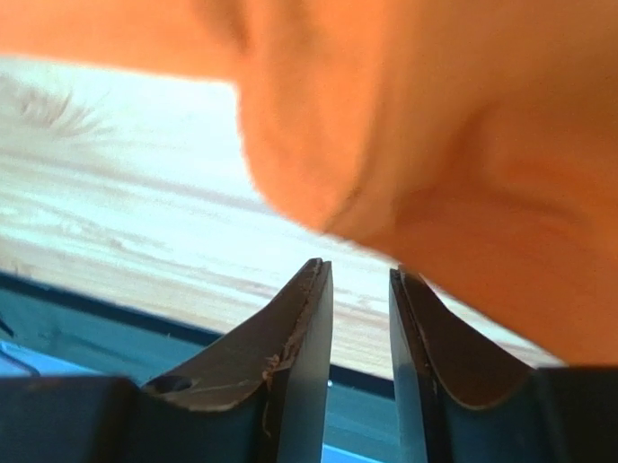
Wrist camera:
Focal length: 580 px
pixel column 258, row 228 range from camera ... 8.1 in
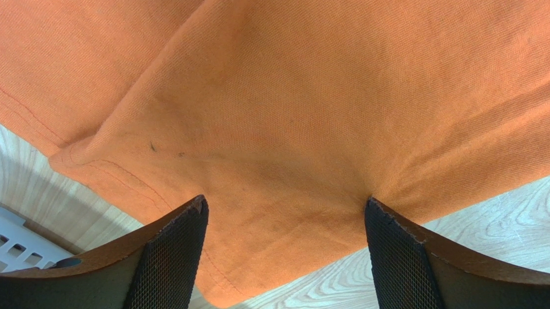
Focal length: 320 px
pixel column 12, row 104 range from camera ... 6.2 in
